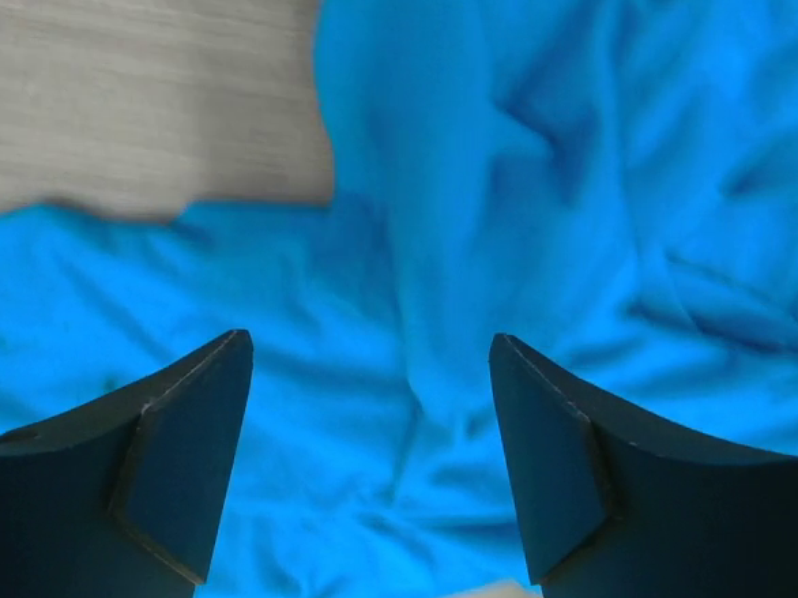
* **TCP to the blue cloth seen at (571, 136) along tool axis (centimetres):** 7
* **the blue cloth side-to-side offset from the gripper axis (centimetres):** 7 right
